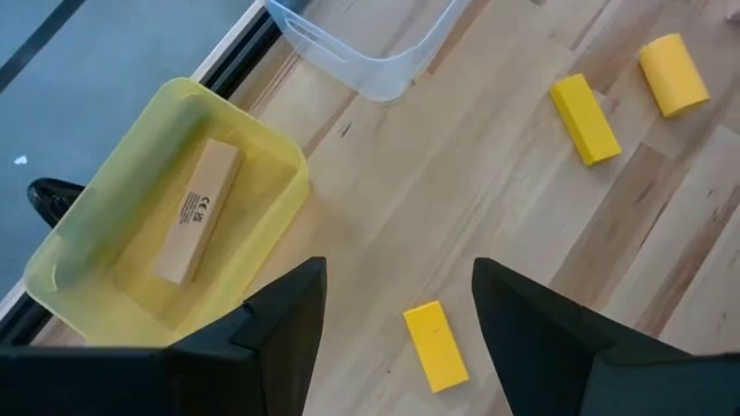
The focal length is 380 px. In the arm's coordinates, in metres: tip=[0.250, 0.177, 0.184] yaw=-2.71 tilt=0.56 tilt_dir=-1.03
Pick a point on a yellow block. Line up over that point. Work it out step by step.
Yellow block: at (424, 318)
Where the gripper would land: (403, 286)
Gap right in the picture ≈ 0.016 m
Gap up in the picture ≈ -0.024 m
Picture right, in the arm's axes = (cos(yaw), sin(yaw)) = (cos(-2.71), sin(-2.71)) = (-0.908, -0.418)
Picture up, in the arm's axes = (-sin(yaw), cos(yaw)) = (0.418, -0.908)
Move = gap right × picture right + gap up × picture up = 0.016 × (-0.908, -0.418) + (-0.024) × (0.418, -0.908) = (-0.025, 0.015) m
Goal = tip + move = (0.250, 0.177) + (-0.025, 0.015) = (0.225, 0.192) m
Distance to move = √((-0.025)² + 0.015²) = 0.029 m
Lined up to begin with (within 0.02 m)? 0.029 ≥ 0.02, so no
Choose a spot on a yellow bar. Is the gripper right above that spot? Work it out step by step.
Yellow bar: at (672, 73)
Where the gripper would land: (403, 286)
Gap right in the picture ≈ 0.218 m
Gap up in the picture ≈ 0.165 m
Picture right, in the arm's axes = (cos(yaw), sin(yaw)) = (cos(-2.71), sin(-2.71)) = (-0.908, -0.418)
Picture up, in the arm's axes = (-sin(yaw), cos(yaw)) = (0.418, -0.908)
Move = gap right × picture right + gap up × picture up = 0.218 × (-0.908, -0.418) + 0.165 × (0.418, -0.908) = (-0.129, -0.241) m
Goal = tip + move = (0.250, 0.177) + (-0.129, -0.241) = (0.121, -0.064) m
Distance to move = √((-0.129)² + (-0.241)²) = 0.273 m
Lined up (within 0.02 m)? 0.273 ≥ 0.02, so no
